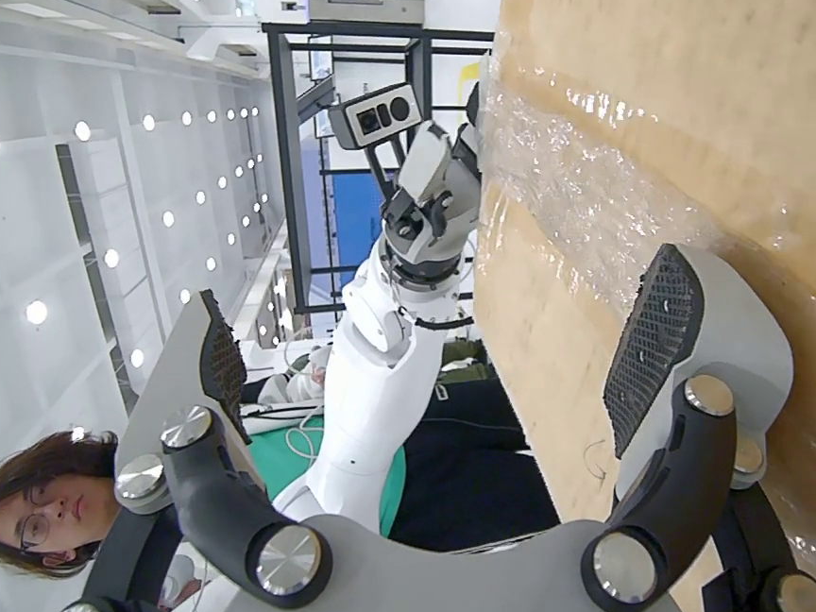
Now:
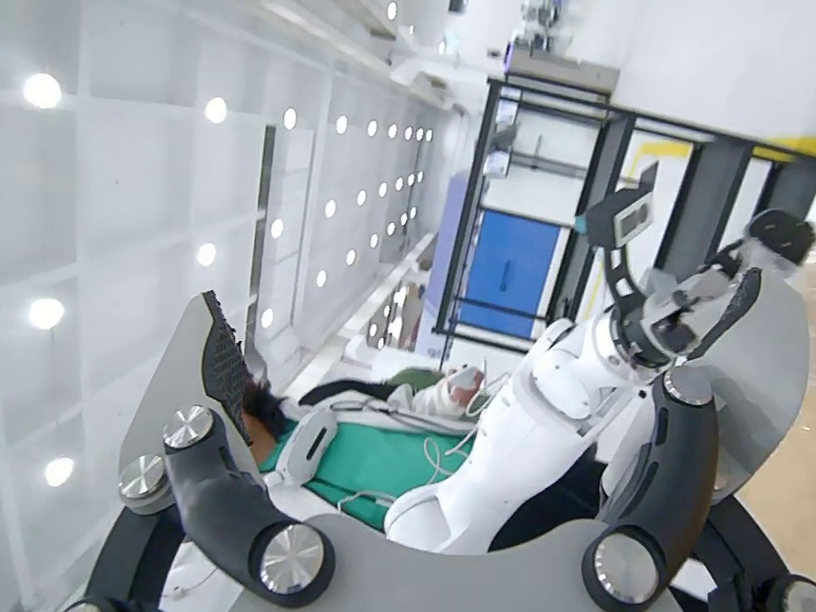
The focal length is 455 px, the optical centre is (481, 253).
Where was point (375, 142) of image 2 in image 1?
[195, 132]
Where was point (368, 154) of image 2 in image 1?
[192, 147]
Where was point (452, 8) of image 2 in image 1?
out of view
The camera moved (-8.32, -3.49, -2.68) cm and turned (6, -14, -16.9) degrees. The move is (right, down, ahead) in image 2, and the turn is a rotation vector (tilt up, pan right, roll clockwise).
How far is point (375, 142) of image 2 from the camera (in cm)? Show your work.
In image 1: (195, 132)
Lens distortion: small
Corrected for the turn = (195, 132) rotated by (-6, 14, 16.9) degrees = (369, 138)
Disparity in x = 369 - 375 = -6 px, too small to triangulate
Depth ~ 653.5 cm
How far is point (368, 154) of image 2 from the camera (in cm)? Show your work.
In image 1: (192, 147)
Lens distortion: small
Corrected for the turn = (192, 147) rotated by (-6, 14, 16.9) degrees = (363, 150)
Disparity in x = 363 - 368 = -5 px, too small to triangulate
Depth ~ 643.7 cm
